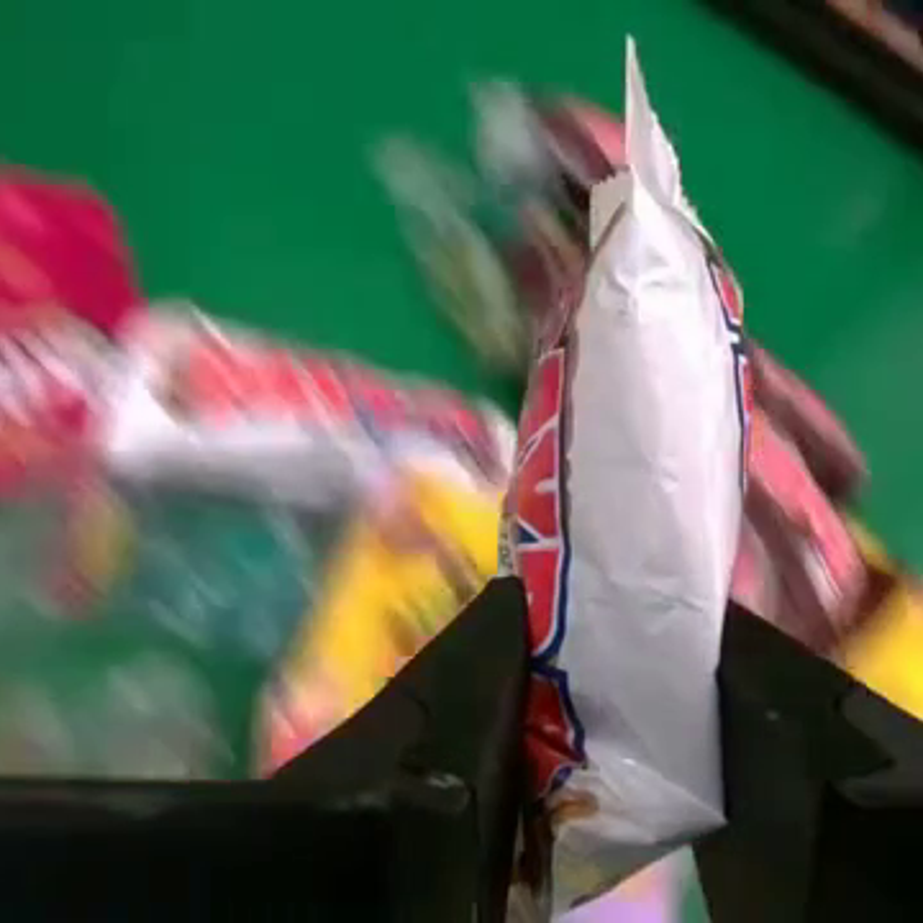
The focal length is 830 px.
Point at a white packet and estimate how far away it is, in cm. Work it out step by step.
Position in the image: (626, 483)
Endpoints: (515, 474), (743, 489)
Size in pixels = √((743 - 515)² + (489 - 474)²) = 228 px
Physical size ≈ 2.4 cm
Distance from the camera = focal length · physical size / size in pixels = 830 · 2.4 / 228 = 8.7 cm
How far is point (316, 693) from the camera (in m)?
0.15
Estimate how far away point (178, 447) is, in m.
0.16
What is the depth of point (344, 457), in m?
0.17
